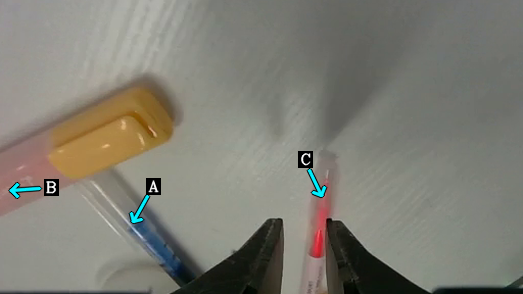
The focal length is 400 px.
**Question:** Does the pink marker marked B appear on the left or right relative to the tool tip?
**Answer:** left

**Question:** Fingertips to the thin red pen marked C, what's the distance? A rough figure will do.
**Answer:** ~40 millimeters

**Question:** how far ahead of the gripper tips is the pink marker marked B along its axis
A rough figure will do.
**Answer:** ~20 millimeters

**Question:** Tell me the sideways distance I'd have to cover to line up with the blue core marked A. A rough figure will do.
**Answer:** left by 81 millimeters

